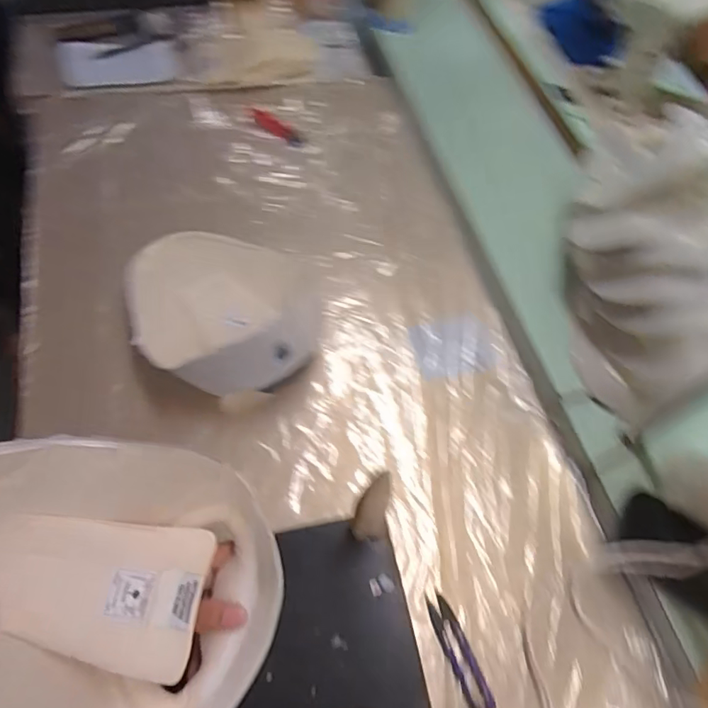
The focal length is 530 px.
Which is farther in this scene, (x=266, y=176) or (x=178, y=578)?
(x=266, y=176)

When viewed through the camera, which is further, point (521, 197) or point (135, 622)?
point (521, 197)

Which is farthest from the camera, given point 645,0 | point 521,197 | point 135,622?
point 521,197

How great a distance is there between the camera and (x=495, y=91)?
899 millimetres

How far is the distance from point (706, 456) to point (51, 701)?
1.867ft

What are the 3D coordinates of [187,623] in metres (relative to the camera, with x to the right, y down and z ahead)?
(-0.110, 0.179, 0.355)

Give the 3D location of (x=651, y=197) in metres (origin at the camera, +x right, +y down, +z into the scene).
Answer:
(0.305, -0.160, 0.533)

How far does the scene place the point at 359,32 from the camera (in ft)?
2.979

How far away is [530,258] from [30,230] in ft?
2.954

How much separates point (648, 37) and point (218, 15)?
2.254ft

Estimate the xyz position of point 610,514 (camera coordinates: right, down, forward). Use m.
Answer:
(0.253, 0.158, 0.508)

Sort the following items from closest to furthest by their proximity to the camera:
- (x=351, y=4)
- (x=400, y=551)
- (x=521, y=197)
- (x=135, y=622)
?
(x=135, y=622)
(x=400, y=551)
(x=351, y=4)
(x=521, y=197)

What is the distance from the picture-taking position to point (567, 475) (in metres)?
0.530

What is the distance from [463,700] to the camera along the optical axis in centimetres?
42.8

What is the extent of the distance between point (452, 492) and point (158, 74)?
733mm

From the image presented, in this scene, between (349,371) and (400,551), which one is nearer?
(400,551)

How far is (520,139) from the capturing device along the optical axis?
3.143ft

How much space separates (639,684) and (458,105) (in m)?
0.887

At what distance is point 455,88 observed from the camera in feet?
3.020

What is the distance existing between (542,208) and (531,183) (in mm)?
53

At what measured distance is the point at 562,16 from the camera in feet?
3.044

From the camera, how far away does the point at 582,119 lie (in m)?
0.777

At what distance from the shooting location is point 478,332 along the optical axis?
2.006 feet
